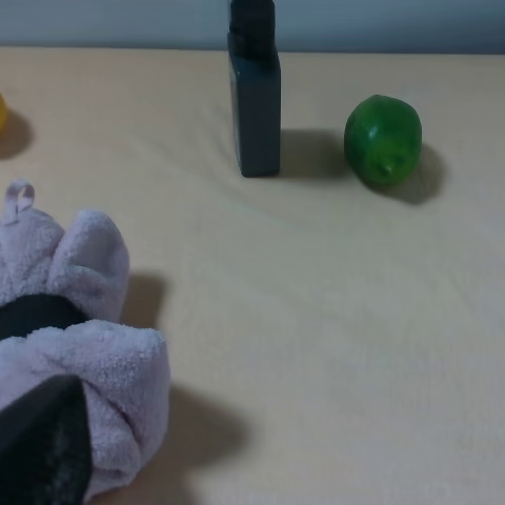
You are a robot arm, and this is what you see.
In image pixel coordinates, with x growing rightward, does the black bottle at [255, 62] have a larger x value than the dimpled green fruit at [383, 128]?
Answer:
no
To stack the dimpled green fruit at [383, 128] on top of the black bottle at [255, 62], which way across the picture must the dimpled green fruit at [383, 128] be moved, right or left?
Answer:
left
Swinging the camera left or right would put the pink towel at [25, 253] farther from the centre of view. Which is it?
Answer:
right
